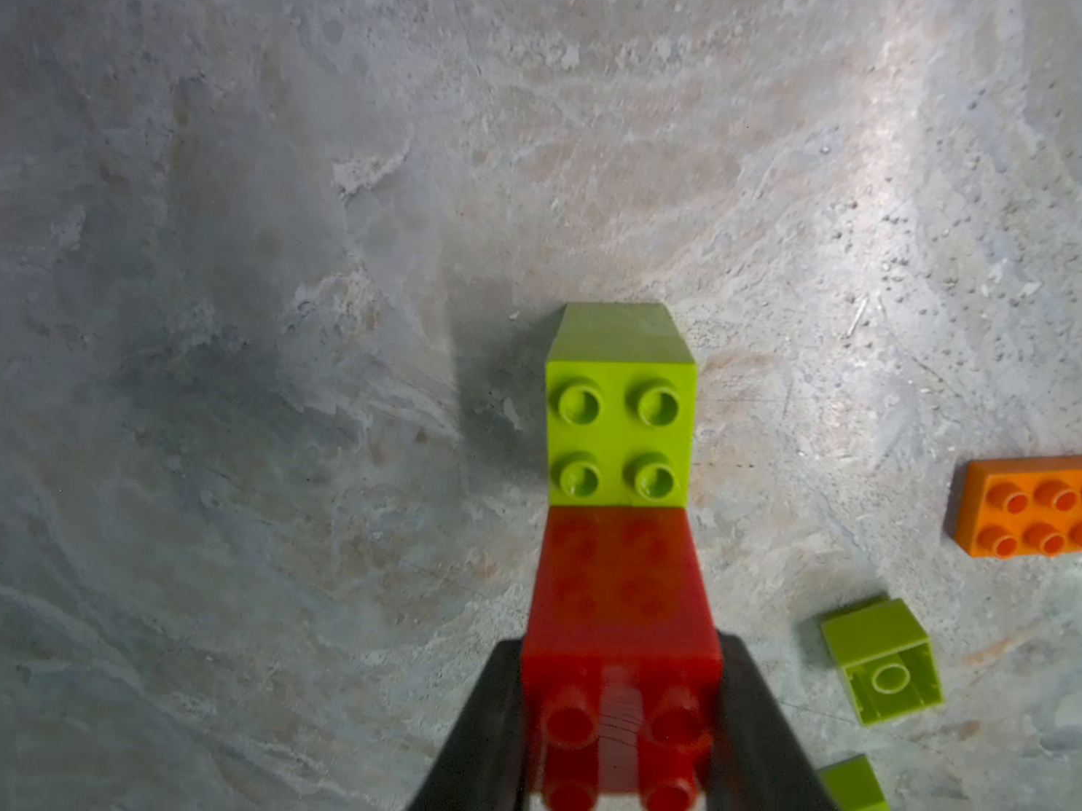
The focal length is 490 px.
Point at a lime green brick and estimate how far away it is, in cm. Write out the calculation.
Location: (877, 639)
Endpoints: (844, 675), (929, 644)
Size in the image = sqrt((929 - 844)^2 + (675 - 644)^2) = 90 px
Physical size: about 3.2 cm
Depth = focal length * physical size / size in the image = 490 * 3.2 / 90 = 17.4 cm
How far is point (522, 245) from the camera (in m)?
0.148
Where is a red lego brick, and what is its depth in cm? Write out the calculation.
Location: (619, 654)
Endpoints: (522, 658), (721, 658)
Size in the image = 721 - 522 = 199 px
Physical size: about 3.2 cm
Depth = focal length * physical size / size in the image = 490 * 3.2 / 199 = 7.9 cm
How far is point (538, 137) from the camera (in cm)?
13.8
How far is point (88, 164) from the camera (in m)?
0.140
